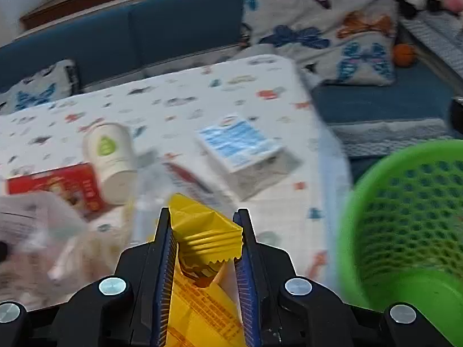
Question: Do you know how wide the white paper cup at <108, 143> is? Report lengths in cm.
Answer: Probably around 5.1 centimeters.

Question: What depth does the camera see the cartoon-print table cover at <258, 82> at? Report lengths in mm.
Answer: 579 millimeters.

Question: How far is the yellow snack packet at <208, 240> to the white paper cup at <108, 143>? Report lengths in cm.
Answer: Around 30.6 centimeters, point to point.

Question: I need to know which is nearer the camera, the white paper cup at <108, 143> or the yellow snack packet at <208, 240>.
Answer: The yellow snack packet, I think.

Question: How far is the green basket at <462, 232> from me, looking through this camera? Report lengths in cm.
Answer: The green basket at <462, 232> sits about 35.4 centimeters away.

